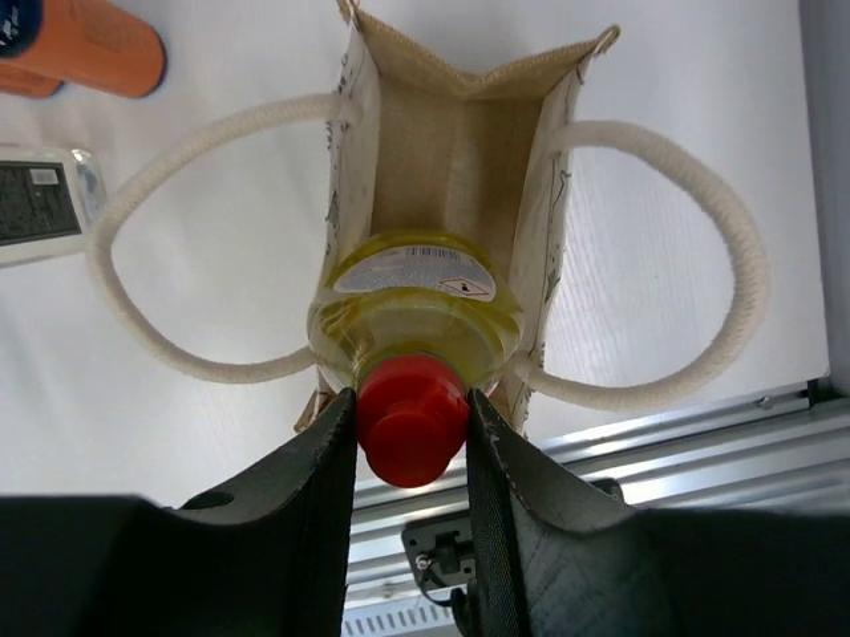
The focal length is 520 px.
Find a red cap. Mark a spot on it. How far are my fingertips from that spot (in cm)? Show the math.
Where the fingertips would meet: pixel (411, 393), depth ~ 14.9 cm
Red cap: pixel (405, 422), depth ~ 12.8 cm
Ahead = object depth - fingertip depth = 12.8 - 14.9 = -2.1 cm
Right of the fingertips ~ -0.1 cm
Down from the fingertips ~ 0.4 cm
Total distance = sqrt(ahead**2 + right**2 + down**2) = sqrt((-2.1)**2 + (-0.1)**2 + 0.4**2) = 2.1 cm
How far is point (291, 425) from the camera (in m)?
0.457
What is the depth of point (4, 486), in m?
0.483
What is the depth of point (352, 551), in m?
0.487
